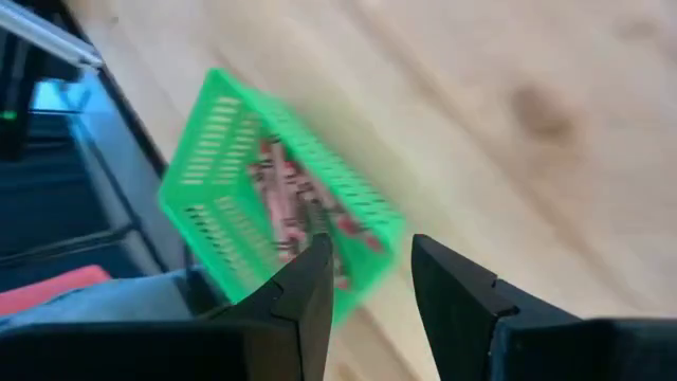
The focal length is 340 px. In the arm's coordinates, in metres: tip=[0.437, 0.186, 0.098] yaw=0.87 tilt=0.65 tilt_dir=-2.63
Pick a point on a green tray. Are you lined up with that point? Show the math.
Green tray: pixel (274, 201)
Where the gripper would land if lowered straight down: (469, 203)
Gap right in the picture ≈ -0.136 m
Gap up in the picture ≈ -0.010 m
Picture right, in the arm's axes = (cos(yaw), sin(yaw)) = (cos(0.87), sin(0.87)) = (0.645, 0.764)
Picture up, in the arm's axes = (-sin(yaw), cos(yaw)) = (-0.764, 0.645)
Move = gap right × picture right + gap up × picture up = -0.136 × (0.645, 0.764) + (-0.010) × (-0.764, 0.645) = (-0.080, -0.110) m
Goal = tip + move = (0.437, 0.186) + (-0.080, -0.110) = (0.357, 0.076) m
Length of the move = √((-0.080)² + (-0.110)²) = 0.136 m
Lined up (within 0.02 m)? 0.136 ≥ 0.02, so no
